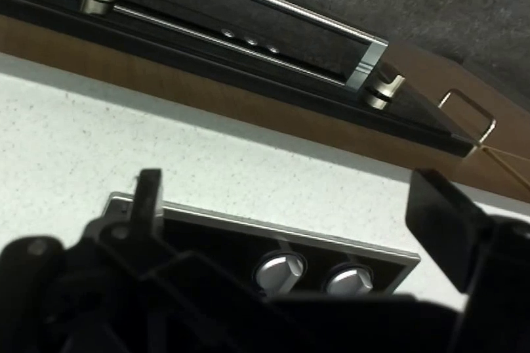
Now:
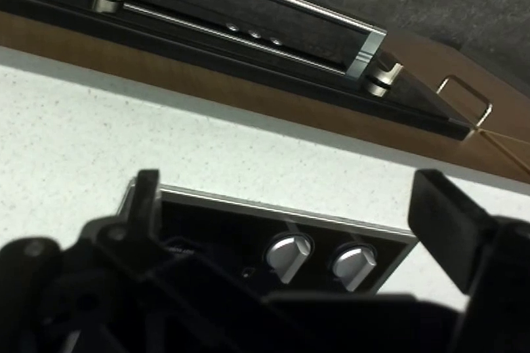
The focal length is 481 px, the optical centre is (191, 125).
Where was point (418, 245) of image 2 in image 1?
[416, 264]
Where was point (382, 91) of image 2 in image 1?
[383, 104]
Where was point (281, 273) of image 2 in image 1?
[271, 295]
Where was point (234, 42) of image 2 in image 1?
[229, 49]
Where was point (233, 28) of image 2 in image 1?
[228, 34]
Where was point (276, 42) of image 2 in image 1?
[273, 50]
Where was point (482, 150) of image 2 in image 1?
[485, 167]
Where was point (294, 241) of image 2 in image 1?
[286, 260]
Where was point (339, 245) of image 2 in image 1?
[333, 266]
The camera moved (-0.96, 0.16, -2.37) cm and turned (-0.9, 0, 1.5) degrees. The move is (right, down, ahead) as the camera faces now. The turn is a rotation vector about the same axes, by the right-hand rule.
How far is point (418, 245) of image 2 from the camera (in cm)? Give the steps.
In image 1: (416, 264)
Lens distortion: small
Corrected for the turn = (416, 264) rotated by (0.9, 0, -1.5) degrees = (418, 250)
Shift in y = 250 - 245 = 5 px, too small to triangulate
Estimated depth ≈ 48.3 cm
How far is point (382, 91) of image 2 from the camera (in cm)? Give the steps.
In image 1: (383, 104)
Lens distortion: small
Corrected for the turn = (383, 104) rotated by (0.9, 0, -1.5) degrees = (382, 91)
Shift in x = 382 - 382 = 0 px, too small to triangulate
Estimated depth ≈ 58.8 cm
